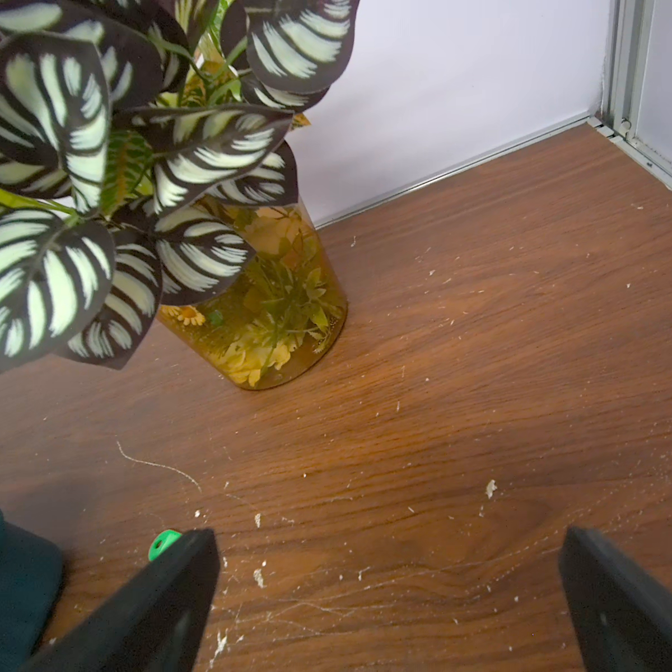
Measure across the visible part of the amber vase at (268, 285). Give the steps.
Actual span ≈ 15.4 cm
Opposite edges: (221, 373), (307, 214)
Apparent span = sqrt((307 - 221)^2 + (373 - 214)^2) = 181 px
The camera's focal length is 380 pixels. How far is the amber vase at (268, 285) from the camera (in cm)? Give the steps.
Distance = focal length * actual span / apparent span = 380 * 15.4 / 181 = 32.3 cm
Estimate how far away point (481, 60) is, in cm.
42.2
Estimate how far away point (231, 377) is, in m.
0.355
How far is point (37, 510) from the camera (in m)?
0.375
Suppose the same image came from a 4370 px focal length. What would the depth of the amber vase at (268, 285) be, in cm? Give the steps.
Distance = focal length * actual span / apparent span = 4370 * 15.4 / 181 = 371.8 cm
